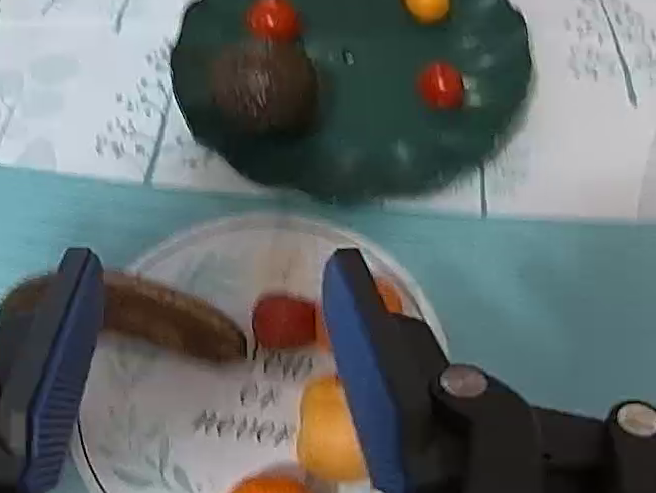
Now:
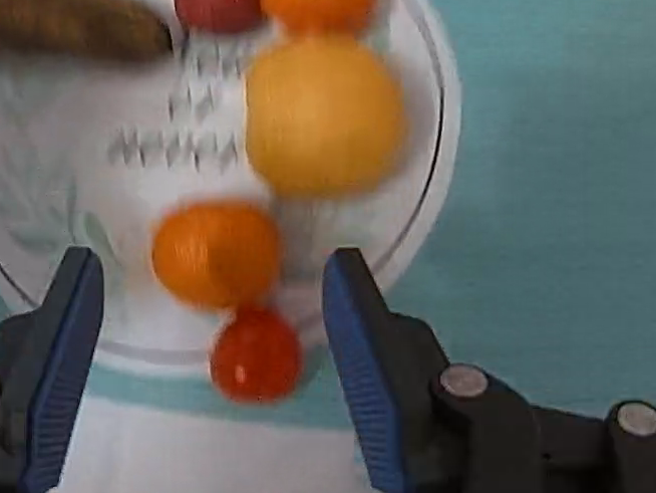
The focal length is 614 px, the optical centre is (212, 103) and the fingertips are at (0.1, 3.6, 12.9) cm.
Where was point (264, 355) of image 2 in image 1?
out of view
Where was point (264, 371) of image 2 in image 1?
out of view
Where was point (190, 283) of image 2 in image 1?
out of view
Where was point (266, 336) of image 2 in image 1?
out of view
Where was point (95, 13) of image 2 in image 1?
[189, 324]
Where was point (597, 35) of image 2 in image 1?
[570, 352]
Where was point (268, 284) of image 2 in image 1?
out of view
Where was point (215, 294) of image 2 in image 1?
out of view
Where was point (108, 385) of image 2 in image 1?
out of view
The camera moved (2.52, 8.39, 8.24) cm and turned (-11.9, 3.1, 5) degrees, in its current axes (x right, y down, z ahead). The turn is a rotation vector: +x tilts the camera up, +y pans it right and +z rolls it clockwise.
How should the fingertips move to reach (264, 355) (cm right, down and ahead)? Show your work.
Match in image 1: out of view, so can't triangulate
Depth ≈ 16.8 cm
Right of the camera ≈ 1.5 cm
Down from the camera ≈ 7.3 cm
Offset = (right, down, depth) - fingertips = (1.5, 7.3, 16.8) - (0.1, 3.6, 12.9) = (1.4, 3.7, 3.9) cm
Between the fingers? no
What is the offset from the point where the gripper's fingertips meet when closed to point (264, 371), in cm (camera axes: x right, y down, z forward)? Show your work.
Match in image 1: out of view, so can't triangulate
Depth ≈ 16.6 cm
Right of the camera ≈ 1.5 cm
Down from the camera ≈ 7.8 cm
Offset = (right, down, depth) - fingertips = (1.5, 7.8, 16.6) - (0.1, 3.6, 12.9) = (1.4, 4.2, 3.7) cm
Between the fingers? no
